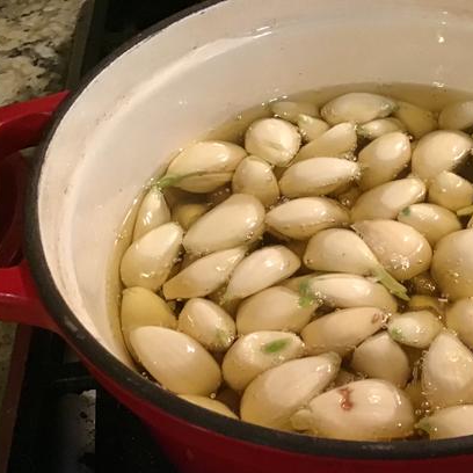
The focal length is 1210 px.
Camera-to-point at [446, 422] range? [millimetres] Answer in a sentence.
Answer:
It's about 323 millimeters away.
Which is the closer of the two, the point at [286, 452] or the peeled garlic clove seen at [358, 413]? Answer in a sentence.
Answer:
The point at [286, 452] is nearer.
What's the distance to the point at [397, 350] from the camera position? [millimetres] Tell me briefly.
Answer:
Somewhere near 351 millimeters.
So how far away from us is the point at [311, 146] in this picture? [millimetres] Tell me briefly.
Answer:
Maybe 418 millimeters.
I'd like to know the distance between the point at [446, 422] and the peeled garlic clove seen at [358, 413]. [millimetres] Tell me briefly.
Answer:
About 24 millimeters.
